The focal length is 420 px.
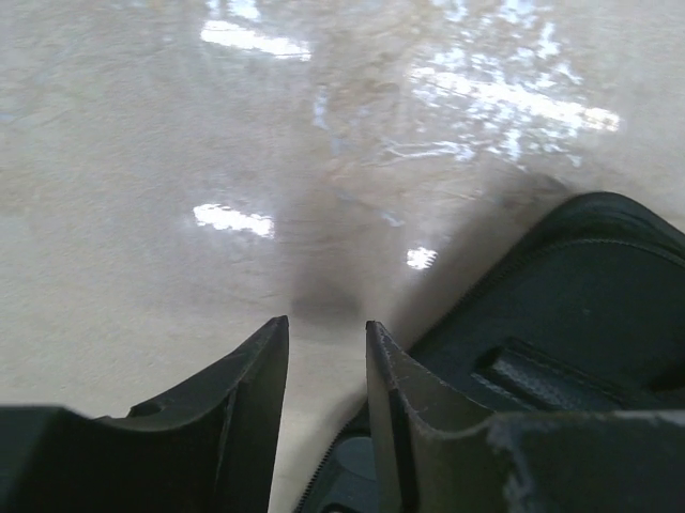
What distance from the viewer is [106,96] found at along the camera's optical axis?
0.438ft

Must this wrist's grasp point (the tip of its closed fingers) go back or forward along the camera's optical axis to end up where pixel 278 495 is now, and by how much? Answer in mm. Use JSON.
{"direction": "forward", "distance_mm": 53}

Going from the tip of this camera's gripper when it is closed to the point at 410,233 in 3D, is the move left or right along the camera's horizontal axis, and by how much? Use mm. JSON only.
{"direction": "right", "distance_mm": 30}

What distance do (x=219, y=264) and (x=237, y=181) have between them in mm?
33

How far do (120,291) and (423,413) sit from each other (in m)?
0.136

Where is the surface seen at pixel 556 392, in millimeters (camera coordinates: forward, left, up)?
(160, -80, -51)

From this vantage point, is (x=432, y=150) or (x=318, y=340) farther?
(x=318, y=340)

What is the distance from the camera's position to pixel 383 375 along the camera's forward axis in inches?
3.78

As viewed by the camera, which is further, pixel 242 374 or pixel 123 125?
pixel 123 125

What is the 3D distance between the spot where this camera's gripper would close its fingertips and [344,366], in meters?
0.031

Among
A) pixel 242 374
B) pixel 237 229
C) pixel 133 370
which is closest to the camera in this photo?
pixel 242 374

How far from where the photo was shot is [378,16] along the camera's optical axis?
124 mm

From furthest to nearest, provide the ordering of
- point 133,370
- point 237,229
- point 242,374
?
1. point 133,370
2. point 237,229
3. point 242,374

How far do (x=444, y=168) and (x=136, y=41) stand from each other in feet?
0.346

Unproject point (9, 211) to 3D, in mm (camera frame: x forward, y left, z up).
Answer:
(149, 123, 18)

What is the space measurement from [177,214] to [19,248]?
0.063 m

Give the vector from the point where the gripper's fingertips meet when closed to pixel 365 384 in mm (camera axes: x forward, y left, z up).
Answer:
(27, -15, -28)

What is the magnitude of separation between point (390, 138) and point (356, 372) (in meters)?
0.094

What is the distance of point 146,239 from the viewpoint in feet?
0.500

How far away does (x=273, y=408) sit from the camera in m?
0.111

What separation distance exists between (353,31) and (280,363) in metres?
0.102

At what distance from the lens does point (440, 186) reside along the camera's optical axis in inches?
5.63

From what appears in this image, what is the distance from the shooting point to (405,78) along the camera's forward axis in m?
0.130

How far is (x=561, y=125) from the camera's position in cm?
13.5

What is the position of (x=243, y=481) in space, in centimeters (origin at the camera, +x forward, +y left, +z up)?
(7.9, 2.0, -4.2)

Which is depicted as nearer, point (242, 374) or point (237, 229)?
point (242, 374)

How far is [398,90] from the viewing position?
0.431 ft
